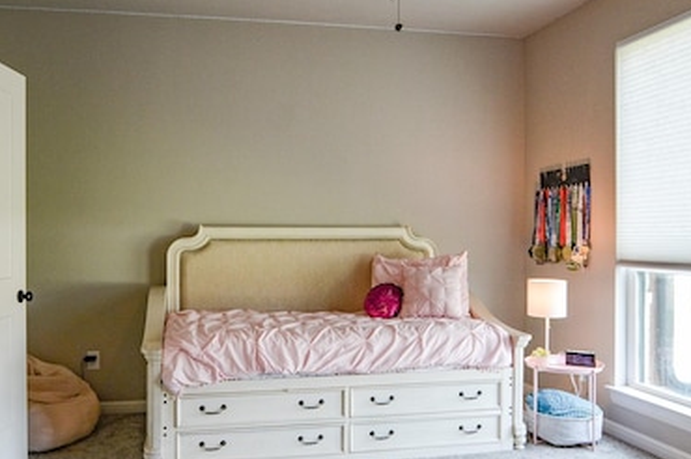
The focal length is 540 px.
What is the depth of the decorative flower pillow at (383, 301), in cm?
342.6
